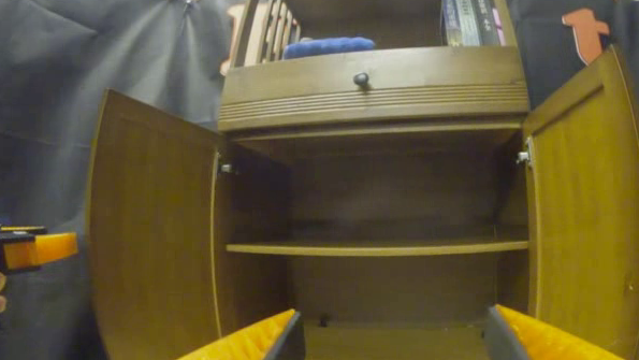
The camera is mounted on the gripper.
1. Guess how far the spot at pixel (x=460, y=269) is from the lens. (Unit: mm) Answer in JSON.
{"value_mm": 839}
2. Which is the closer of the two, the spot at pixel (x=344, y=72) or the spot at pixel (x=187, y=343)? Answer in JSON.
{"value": "spot at pixel (x=187, y=343)"}
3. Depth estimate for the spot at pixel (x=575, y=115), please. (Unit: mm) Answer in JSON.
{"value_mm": 318}
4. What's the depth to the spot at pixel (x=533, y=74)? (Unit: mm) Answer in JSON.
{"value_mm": 856}
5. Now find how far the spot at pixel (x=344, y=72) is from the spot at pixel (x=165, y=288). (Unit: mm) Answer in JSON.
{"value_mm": 492}
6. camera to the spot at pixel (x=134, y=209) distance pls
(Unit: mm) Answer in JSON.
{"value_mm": 419}
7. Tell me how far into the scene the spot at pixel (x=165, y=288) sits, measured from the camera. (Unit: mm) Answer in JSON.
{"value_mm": 453}
